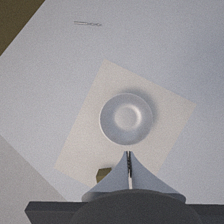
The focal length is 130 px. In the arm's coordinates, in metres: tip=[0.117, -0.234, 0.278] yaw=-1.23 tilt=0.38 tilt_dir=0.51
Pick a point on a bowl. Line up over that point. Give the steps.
Bowl: at (126, 119)
Going straight down, the gripper lands at: (127, 117)
Offset right in the picture ≈ -0.005 m
Offset up in the picture ≈ -0.007 m
Picture right, in the arm's axes = (cos(yaw), sin(yaw)) = (cos(-1.23), sin(-1.23)) = (0.334, -0.942)
Picture up, in the arm's axes = (-sin(yaw), cos(yaw)) = (0.942, 0.334)
Move = offset right × picture right + offset up × picture up = -0.005 × (0.334, -0.942) + (-0.007) × (0.942, 0.334) = (-0.008, 0.002) m
New position = tip + move = (0.117, -0.234) + (-0.008, 0.002) = (0.109, -0.232) m
Distance to move = √((-0.008)² + 0.002²) = 0.008 m
Lined up to begin with (within 0.02 m)? 0.008 < 0.02, so yes
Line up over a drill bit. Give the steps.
Drill bit: at (86, 24)
Going straight down, the gripper lands at: (127, 117)
Offset right in the picture ≈ -0.114 m
Offset up in the picture ≈ 0.250 m
Picture right, in the arm's axes = (cos(yaw), sin(yaw)) = (cos(-1.23), sin(-1.23)) = (0.334, -0.942)
Picture up, in the arm's axes = (-sin(yaw), cos(yaw)) = (0.942, 0.334)
Move = offset right × picture right + offset up × picture up = -0.114 × (0.334, -0.942) + 0.250 × (0.942, 0.334) = (0.197, 0.191) m
New position = tip + move = (0.117, -0.234) + (0.197, 0.191) = (0.314, -0.043) m
Distance to move = √(0.197² + 0.191²) = 0.274 m
Lined up to begin with (within 0.02 m)? 0.274 ≥ 0.02, so no
